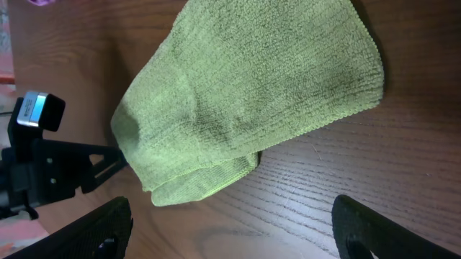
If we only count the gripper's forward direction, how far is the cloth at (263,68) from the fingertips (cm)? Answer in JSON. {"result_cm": 10.8}
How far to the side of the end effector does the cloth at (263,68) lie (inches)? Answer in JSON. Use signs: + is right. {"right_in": 1.0}
